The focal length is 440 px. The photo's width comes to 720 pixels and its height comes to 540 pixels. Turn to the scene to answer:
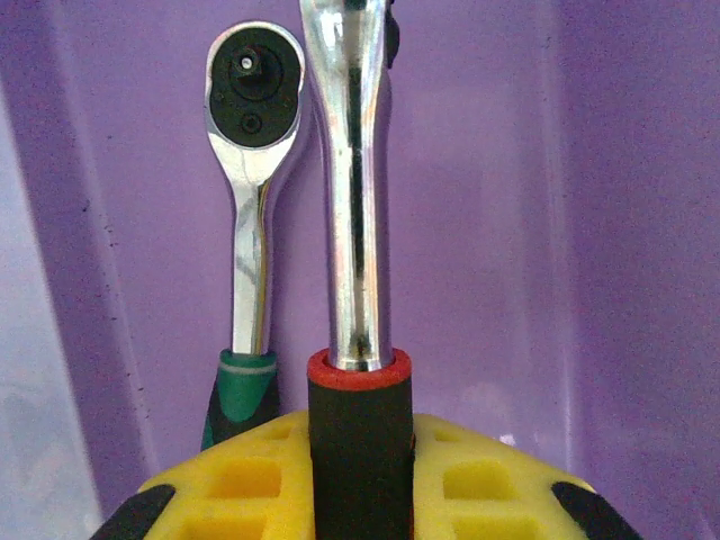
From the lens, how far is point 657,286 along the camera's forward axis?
11.9cm

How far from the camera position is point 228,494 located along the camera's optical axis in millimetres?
68

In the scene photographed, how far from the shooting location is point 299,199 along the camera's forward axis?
0.126 metres

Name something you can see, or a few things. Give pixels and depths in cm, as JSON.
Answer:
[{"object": "green-handled ratchet", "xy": [253, 169], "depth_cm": 11.3}, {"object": "red-collared ratchet", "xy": [354, 203], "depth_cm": 6.7}]

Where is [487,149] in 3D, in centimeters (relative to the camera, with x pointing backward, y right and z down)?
(-11.9, 3.6, -3.3)

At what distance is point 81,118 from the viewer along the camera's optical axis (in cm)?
13.3

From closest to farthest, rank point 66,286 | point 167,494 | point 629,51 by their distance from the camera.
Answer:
point 167,494 → point 629,51 → point 66,286

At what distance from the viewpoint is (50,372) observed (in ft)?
0.492

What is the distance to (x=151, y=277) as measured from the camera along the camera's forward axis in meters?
0.139

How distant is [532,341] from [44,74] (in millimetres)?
165

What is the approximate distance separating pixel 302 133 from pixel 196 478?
0.271 feet

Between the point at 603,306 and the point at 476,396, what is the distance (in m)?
0.044

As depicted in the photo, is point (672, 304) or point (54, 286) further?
point (54, 286)

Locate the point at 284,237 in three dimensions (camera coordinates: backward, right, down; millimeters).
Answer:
(-128, -20, -10)

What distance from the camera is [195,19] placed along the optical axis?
123mm

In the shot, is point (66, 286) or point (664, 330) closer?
point (664, 330)

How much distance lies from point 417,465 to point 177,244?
0.101 m

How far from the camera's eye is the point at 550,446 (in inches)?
5.13
